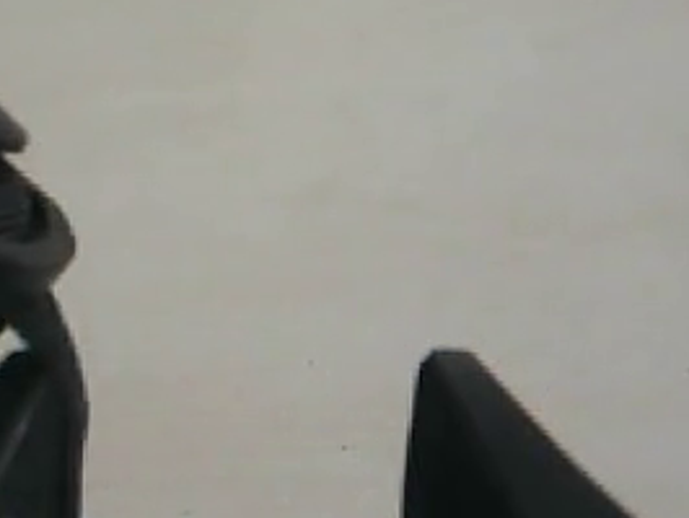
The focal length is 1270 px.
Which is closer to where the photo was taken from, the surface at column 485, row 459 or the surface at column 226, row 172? the surface at column 485, row 459
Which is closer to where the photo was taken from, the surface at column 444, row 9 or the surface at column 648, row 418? the surface at column 648, row 418
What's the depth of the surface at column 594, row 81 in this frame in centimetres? 45.2 centimetres
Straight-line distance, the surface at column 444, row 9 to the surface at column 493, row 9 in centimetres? 1.9 centimetres
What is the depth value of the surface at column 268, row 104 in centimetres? 48.3 centimetres
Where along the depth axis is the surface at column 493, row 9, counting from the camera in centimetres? 47.6 centimetres
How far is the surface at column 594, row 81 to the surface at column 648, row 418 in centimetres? 12.1 centimetres
